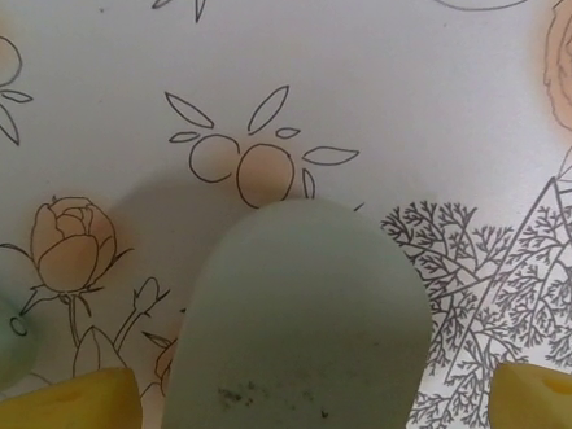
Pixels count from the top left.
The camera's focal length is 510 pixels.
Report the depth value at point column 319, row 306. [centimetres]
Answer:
around 7.6 cm
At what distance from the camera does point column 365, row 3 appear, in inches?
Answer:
around 3.6 in
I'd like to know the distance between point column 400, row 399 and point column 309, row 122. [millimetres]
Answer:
around 52 mm
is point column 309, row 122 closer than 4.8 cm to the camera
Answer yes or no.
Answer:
no
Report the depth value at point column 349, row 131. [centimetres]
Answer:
around 9.7 cm
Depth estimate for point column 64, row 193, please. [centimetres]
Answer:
around 9.6 cm
